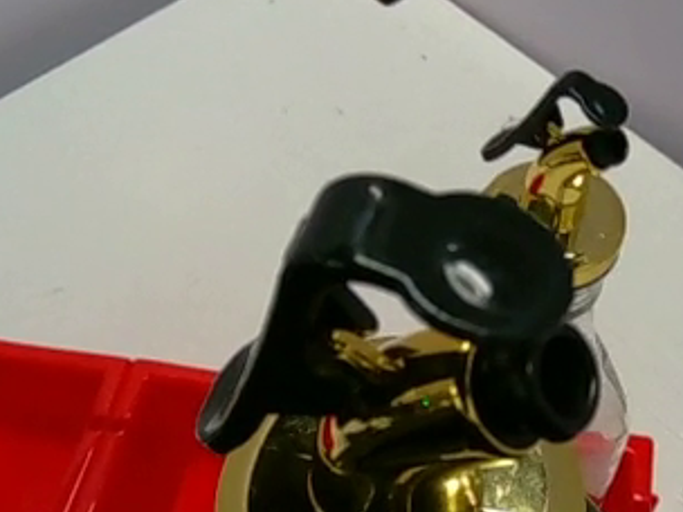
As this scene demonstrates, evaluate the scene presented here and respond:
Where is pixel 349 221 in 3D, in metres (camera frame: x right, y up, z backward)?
(0.001, 0.003, -0.078)

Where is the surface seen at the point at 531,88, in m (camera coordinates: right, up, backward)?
(0.129, 0.113, -0.603)

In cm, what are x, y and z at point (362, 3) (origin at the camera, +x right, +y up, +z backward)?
(1.8, 18.2, -67.3)

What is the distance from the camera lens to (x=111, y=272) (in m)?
0.551

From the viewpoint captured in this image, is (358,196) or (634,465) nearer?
(358,196)

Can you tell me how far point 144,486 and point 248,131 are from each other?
0.271 metres

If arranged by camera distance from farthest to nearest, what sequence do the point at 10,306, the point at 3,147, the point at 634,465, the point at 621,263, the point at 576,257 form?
the point at 3,147 → the point at 10,306 → the point at 621,263 → the point at 634,465 → the point at 576,257

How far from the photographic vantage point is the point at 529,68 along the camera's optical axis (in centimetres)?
61.5

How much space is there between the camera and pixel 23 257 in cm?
56.6

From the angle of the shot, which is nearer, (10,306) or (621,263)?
(621,263)

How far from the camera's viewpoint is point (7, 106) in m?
0.648

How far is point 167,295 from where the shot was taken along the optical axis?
0.536 metres

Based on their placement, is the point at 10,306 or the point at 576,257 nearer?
the point at 576,257

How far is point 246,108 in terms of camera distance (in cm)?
62.1

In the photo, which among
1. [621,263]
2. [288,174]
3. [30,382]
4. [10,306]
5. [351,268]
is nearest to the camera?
[351,268]

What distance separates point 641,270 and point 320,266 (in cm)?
46.5

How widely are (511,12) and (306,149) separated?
179mm

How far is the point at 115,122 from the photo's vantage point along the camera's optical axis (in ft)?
2.057

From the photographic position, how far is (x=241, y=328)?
20.28 inches

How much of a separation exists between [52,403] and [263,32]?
328 mm

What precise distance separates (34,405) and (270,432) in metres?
0.391

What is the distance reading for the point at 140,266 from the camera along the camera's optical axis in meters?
0.552
